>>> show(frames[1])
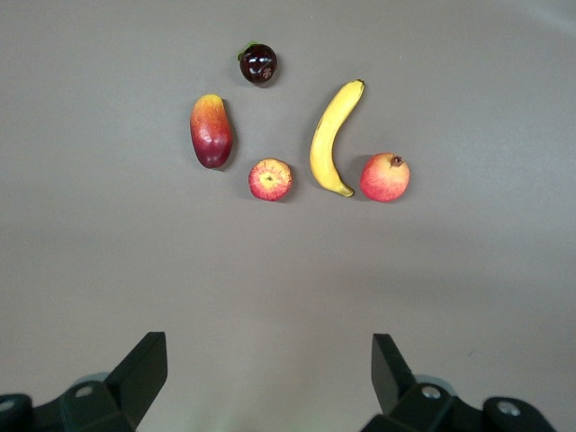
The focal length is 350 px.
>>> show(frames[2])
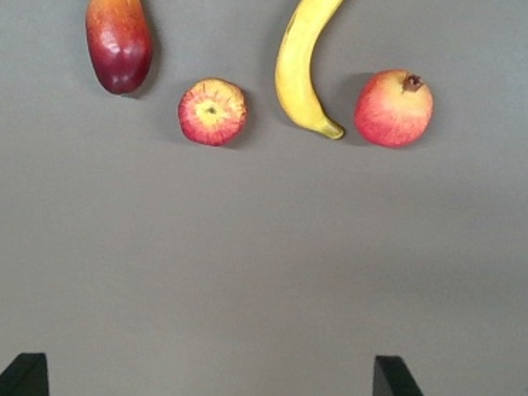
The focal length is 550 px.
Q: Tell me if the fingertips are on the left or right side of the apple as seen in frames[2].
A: left
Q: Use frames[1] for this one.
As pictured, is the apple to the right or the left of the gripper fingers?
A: right
